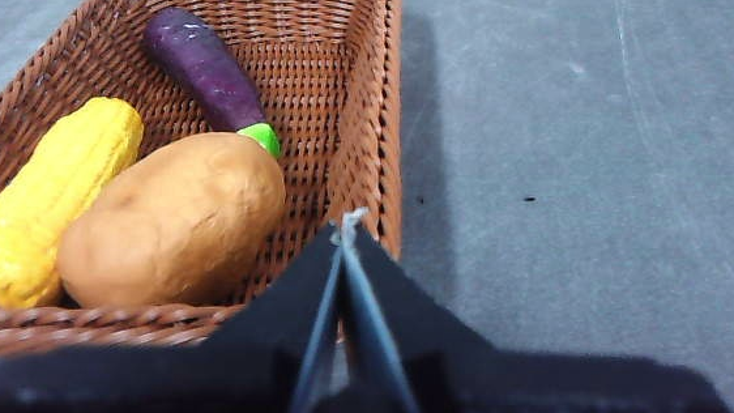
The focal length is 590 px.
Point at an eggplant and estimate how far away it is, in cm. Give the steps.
Location: (180, 43)
Endpoints: (197, 101), (238, 66)
Size in pixels = sqrt((238 - 197)**2 + (101 - 66)**2) = 54 px
Actual size ~ 2.9 cm
Depth = focal length * actual size / size in pixels = 590 * 2.9 / 54 = 31.7 cm
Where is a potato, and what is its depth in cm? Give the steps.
Location: (175, 230)
Endpoints: (75, 221), (281, 216)
Size in pixels = sqrt((281 - 75)**2 + (221 - 216)**2) = 206 px
Actual size ~ 7.6 cm
Depth = focal length * actual size / size in pixels = 590 * 7.6 / 206 = 21.8 cm
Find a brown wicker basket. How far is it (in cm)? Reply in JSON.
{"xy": [308, 18], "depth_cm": 39.8}
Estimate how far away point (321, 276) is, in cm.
9.9
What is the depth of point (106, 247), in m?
0.200
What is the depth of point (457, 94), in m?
0.360
